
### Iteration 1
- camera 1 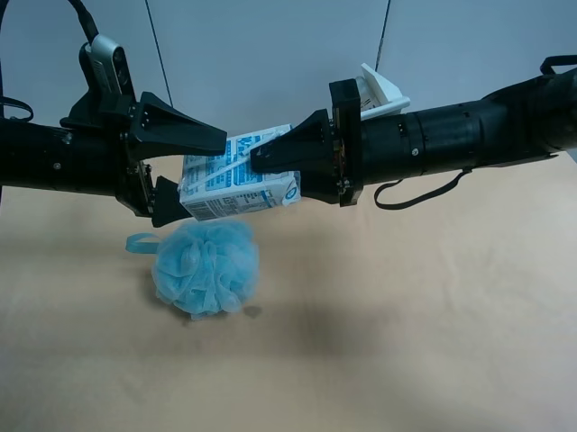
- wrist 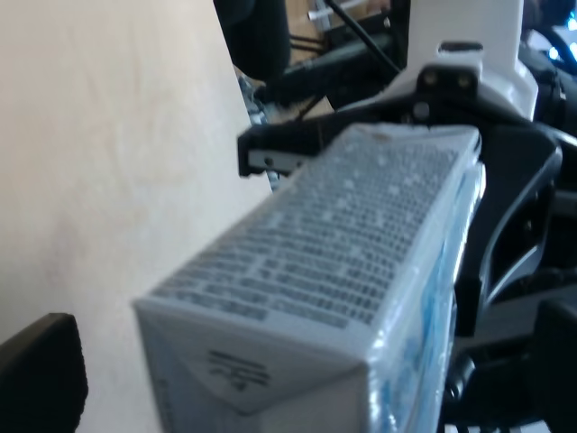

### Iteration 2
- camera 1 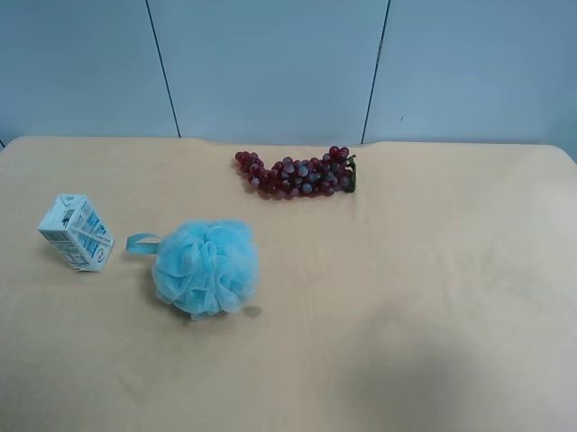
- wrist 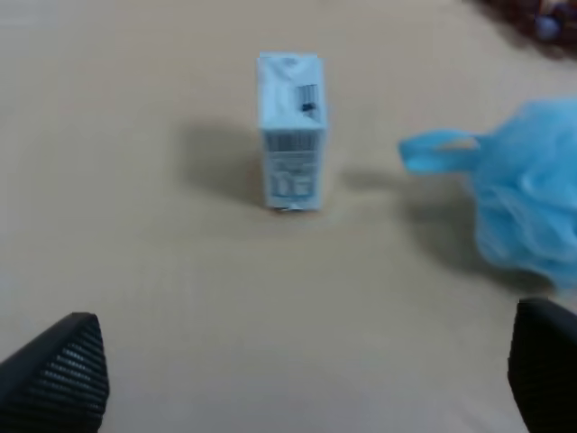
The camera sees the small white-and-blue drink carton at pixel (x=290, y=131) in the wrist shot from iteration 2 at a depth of thirteen inches.
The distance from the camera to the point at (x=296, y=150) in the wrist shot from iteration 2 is fourteen inches.
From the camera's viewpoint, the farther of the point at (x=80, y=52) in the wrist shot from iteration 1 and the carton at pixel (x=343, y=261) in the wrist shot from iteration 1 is the point at (x=80, y=52) in the wrist shot from iteration 1.
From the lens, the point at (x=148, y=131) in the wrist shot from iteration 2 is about eighteen inches away.
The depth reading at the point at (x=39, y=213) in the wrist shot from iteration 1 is fourteen inches.
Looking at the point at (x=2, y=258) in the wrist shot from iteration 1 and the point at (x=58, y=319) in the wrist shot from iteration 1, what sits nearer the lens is the point at (x=58, y=319) in the wrist shot from iteration 1.
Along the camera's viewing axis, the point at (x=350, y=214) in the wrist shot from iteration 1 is four inches out.
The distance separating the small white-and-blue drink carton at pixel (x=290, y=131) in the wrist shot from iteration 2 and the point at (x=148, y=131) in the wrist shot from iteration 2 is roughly seven inches.
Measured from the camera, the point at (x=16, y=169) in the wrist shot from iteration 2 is seventeen inches away.
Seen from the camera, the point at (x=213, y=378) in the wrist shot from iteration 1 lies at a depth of three inches.
